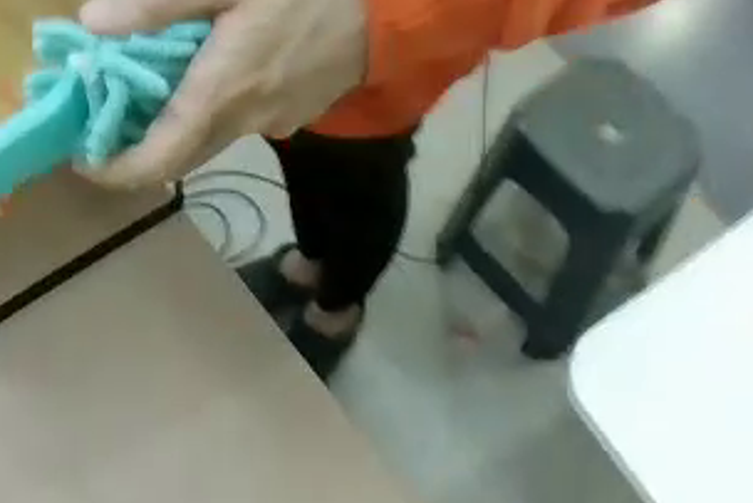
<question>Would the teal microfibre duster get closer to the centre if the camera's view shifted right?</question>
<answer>no</answer>
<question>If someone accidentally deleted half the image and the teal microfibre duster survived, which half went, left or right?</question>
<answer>right</answer>
